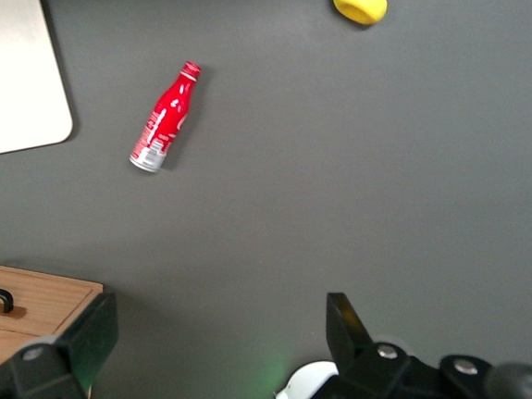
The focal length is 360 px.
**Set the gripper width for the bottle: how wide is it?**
roughly 51 millimeters

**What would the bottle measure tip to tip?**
roughly 187 millimeters

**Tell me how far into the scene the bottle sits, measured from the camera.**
roughly 576 millimeters

